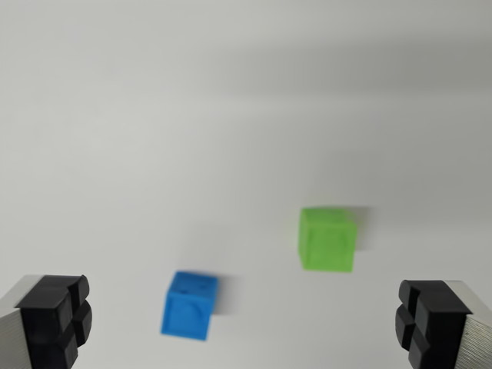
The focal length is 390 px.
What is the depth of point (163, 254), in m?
0.48
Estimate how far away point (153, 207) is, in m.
0.47
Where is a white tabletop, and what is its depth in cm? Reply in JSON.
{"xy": [231, 115], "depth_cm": 43.8}
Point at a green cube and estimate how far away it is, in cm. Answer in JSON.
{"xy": [327, 238], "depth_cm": 42.5}
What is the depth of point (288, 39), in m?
0.42
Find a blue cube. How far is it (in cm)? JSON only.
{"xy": [189, 304], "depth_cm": 45.0}
